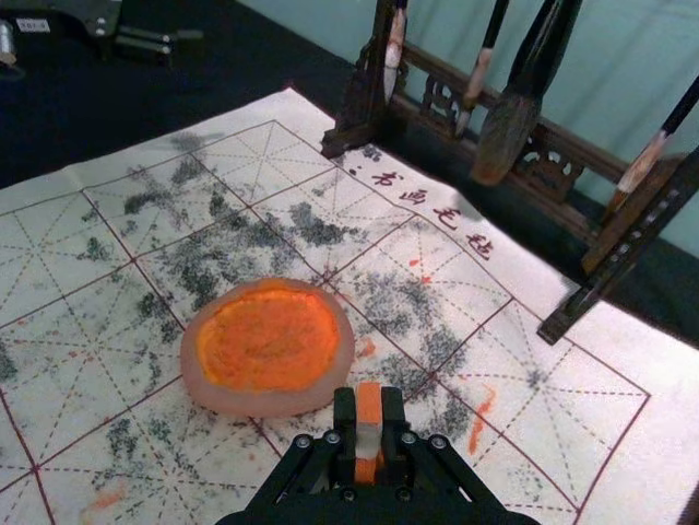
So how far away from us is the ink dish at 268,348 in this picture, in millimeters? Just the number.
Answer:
253
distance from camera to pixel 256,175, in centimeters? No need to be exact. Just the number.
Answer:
38
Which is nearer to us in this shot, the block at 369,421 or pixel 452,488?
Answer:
pixel 452,488
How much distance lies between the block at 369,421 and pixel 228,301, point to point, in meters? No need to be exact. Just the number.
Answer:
0.15
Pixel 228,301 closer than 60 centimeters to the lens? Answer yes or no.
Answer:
Yes.
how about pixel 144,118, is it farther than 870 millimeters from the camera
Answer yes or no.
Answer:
No.
